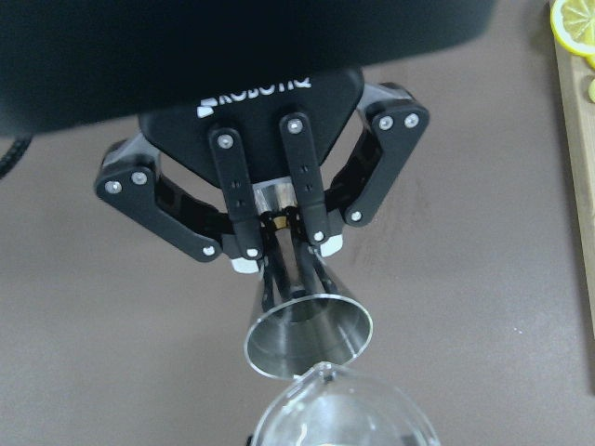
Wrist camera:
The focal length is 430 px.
1. The surface at (129, 182) is less than 310mm from camera, true? Reply YES or NO.
YES
2. Camera-wise, the surface at (462, 296) or the surface at (272, 14), which is closer?
The surface at (272, 14)
3. Camera distance of the surface at (258, 290) in mm?
Roughly 182mm
4. Using depth, how far is the surface at (193, 235) from the surface at (272, 14) in mm?
Roughly 134mm
5. Give me the range from the camera to the surface at (509, 423). [mm]
Roughly 338mm
6. How far from the camera would you say the surface at (145, 346) is in mm?
Roughly 334mm
7. How far off is the surface at (258, 290) from the surface at (462, 296) in mm?
Roughly 219mm
